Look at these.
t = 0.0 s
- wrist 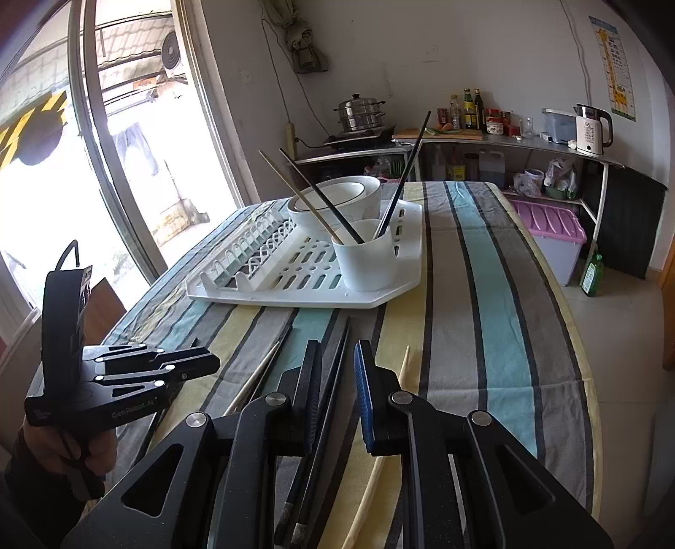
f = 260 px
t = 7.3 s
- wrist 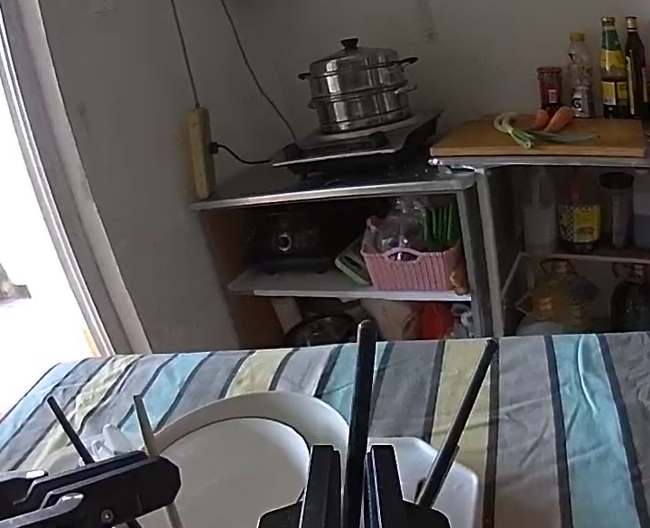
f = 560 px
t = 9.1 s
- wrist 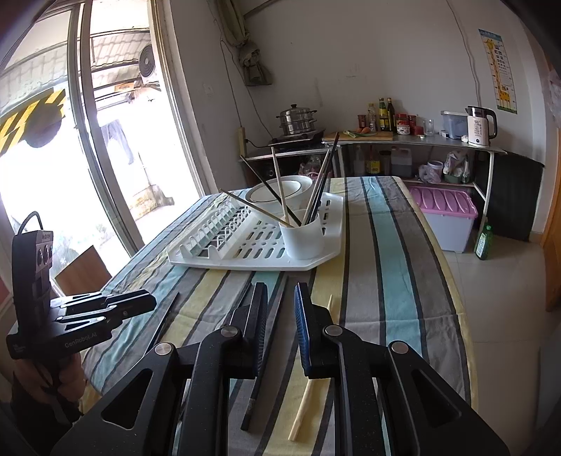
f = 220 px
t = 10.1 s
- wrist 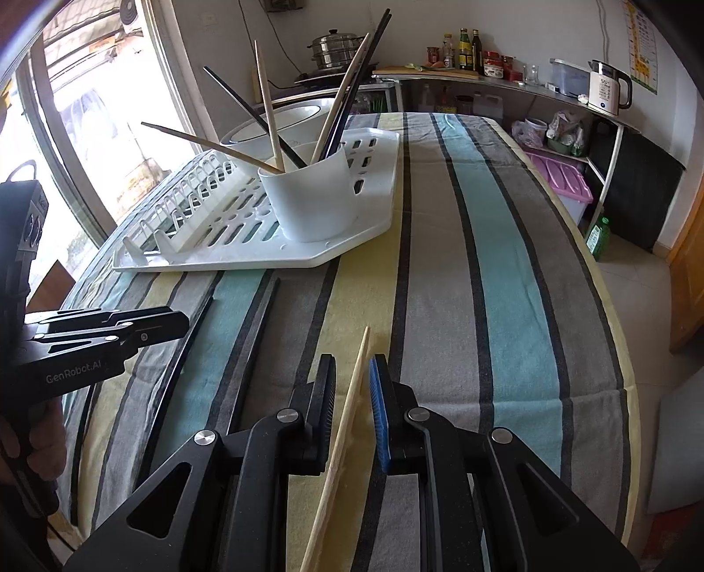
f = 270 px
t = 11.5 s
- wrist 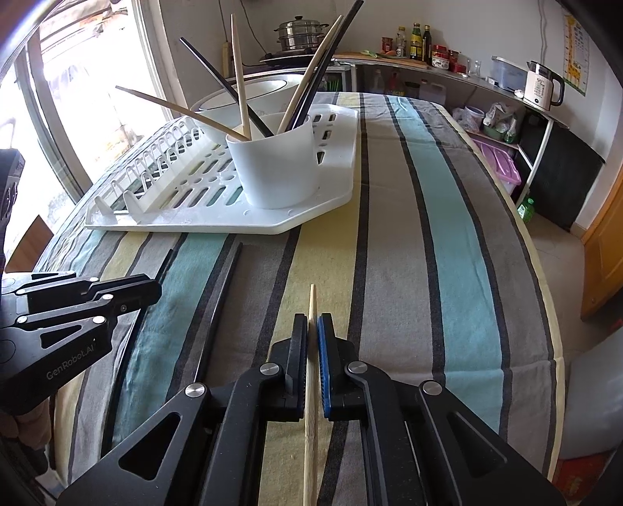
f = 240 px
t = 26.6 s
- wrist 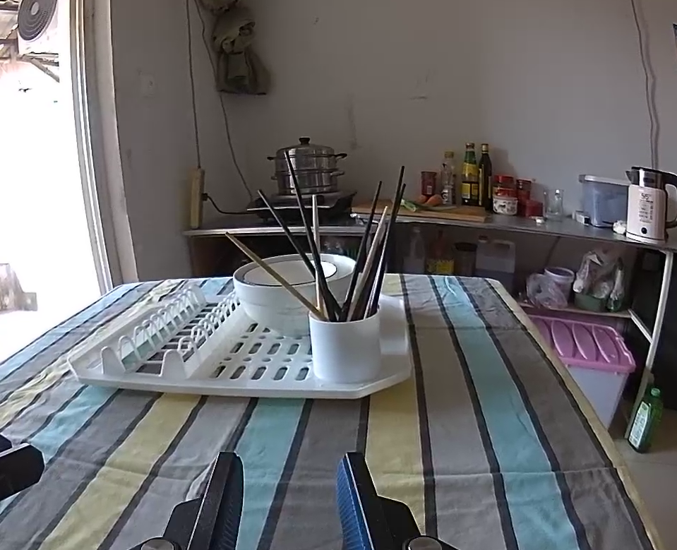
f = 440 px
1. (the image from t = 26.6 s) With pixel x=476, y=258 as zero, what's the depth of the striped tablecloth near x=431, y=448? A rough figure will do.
Roughly -136 cm
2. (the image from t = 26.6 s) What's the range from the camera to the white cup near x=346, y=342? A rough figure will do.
Roughly 39 cm
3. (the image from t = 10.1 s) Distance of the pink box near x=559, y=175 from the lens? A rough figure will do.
Roughly 89 cm
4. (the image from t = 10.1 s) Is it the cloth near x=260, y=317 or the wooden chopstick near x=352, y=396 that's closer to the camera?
The wooden chopstick
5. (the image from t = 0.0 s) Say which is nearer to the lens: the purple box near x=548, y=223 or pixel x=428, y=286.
Pixel x=428, y=286
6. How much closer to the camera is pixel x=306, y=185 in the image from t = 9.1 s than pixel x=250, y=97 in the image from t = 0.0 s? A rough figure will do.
62 cm
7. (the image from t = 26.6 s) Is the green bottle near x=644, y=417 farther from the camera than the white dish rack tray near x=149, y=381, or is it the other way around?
The green bottle
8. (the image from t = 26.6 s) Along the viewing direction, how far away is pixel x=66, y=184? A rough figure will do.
Roughly 132 cm
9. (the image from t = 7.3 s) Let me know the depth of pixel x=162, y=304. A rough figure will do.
Roughly 137 cm
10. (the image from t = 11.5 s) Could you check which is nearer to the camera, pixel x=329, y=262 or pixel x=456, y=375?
Pixel x=456, y=375
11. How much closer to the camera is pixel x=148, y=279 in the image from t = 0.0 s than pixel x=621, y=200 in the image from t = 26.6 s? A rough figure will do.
36 cm
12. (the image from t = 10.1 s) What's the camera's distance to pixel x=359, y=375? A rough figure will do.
Roughly 14 cm
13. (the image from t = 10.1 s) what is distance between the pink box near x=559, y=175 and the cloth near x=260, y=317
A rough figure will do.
Roughly 139 cm
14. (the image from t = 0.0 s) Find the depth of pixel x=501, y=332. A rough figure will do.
Roughly 21 cm
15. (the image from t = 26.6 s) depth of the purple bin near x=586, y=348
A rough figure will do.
Roughly 133 cm
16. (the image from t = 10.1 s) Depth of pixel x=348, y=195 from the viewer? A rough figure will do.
Roughly 19 cm
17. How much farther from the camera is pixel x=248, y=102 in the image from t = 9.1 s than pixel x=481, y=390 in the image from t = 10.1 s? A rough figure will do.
138 cm
